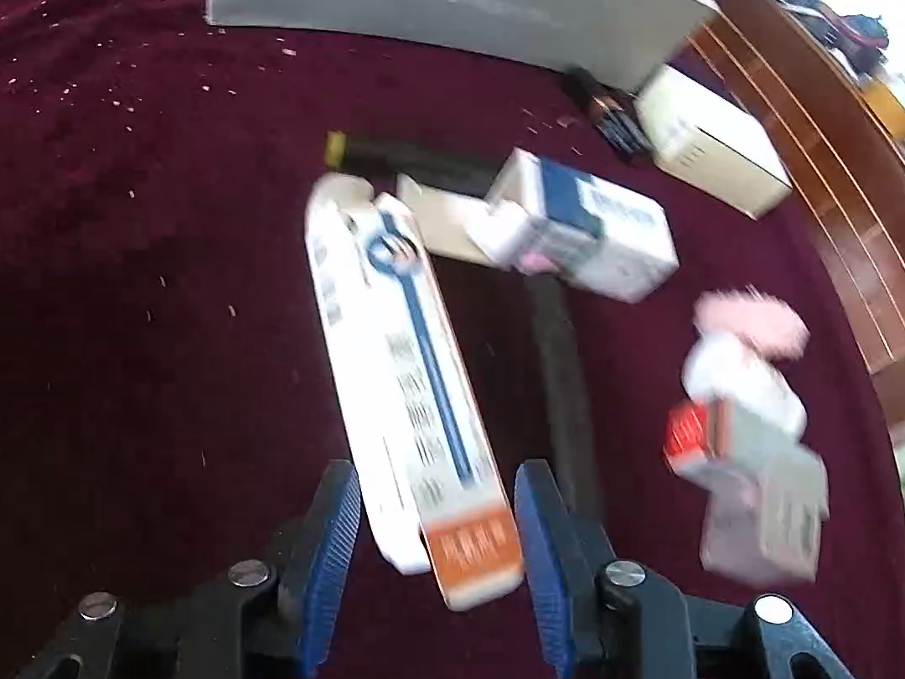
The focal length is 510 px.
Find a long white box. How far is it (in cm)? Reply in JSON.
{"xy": [405, 384], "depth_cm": 14.8}
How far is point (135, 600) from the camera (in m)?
0.11
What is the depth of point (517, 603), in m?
0.15
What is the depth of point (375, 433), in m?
0.14
